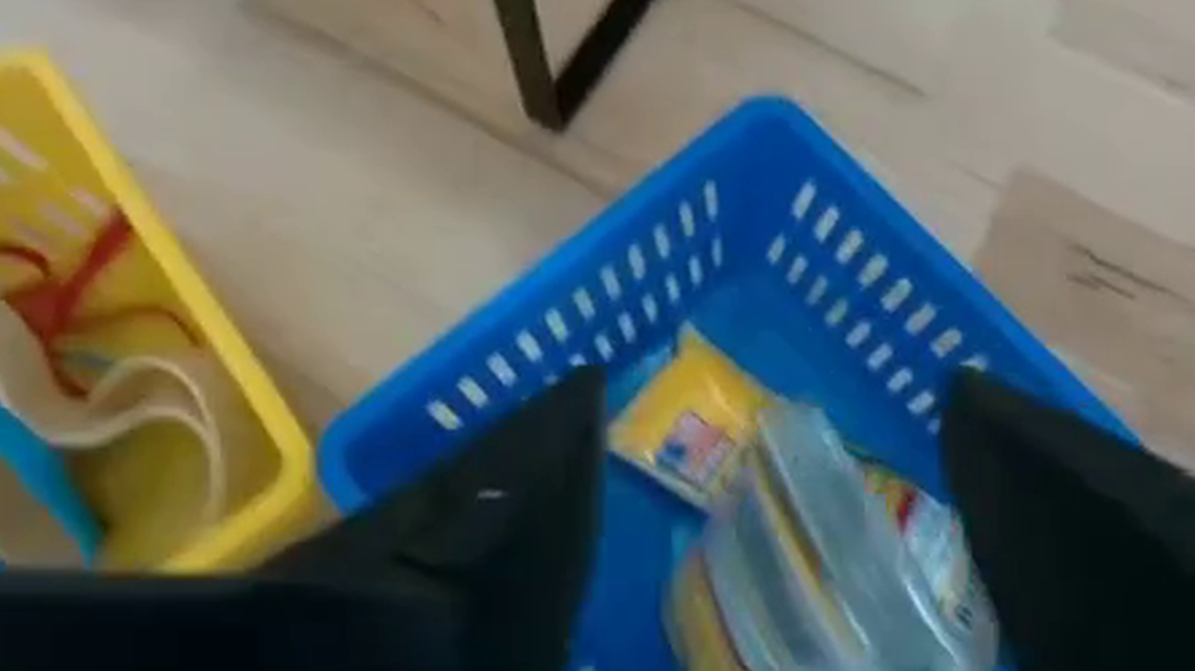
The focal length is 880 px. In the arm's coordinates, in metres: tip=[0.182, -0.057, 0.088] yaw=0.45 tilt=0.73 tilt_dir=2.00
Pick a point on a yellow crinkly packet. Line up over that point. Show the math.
Yellow crinkly packet: at (696, 420)
Spot straight below the gripper: (735, 473)
Error right in the image ≈ -0.008 m
Error up in the image ≈ 0.012 m
Image right, in the arm's axes = (cos(yaw), sin(yaw)) = (cos(0.45), sin(0.45)) = (0.900, 0.435)
Image up, in the arm's axes = (-sin(yaw), cos(yaw)) = (-0.435, 0.900)
Move = error right * image right + error up * image up = -0.008 * (0.900, 0.435) + 0.012 * (-0.435, 0.900) = (-0.012, 0.007) m
New position = tip + move = (0.182, -0.057) + (-0.012, 0.007) = (0.170, -0.050) m
Distance to move = sqrt((-0.012)^2 + 0.007^2) = 0.014 m
Lined up already (within 0.02 m)? 0.014 < 0.02, so yes
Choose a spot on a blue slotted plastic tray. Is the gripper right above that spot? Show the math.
Blue slotted plastic tray: at (758, 205)
Spot straight below the gripper: (735, 473)
Error right in the image ≈ 0.005 m
Error up in the image ≈ 0.057 m
Image right, in the arm's axes = (cos(yaw), sin(yaw)) = (cos(0.45), sin(0.45)) = (0.900, 0.435)
Image up, in the arm's axes = (-sin(yaw), cos(yaw)) = (-0.435, 0.900)
Move = error right * image right + error up * image up = 0.005 * (0.900, 0.435) + 0.057 * (-0.435, 0.900) = (-0.020, 0.053) m
New position = tip + move = (0.182, -0.057) + (-0.020, 0.053) = (0.162, -0.004) m
Distance to move = sqrt((-0.020)^2 + 0.053^2) = 0.057 m
Lined up (within 0.02 m)? 0.057 >= 0.02, so no
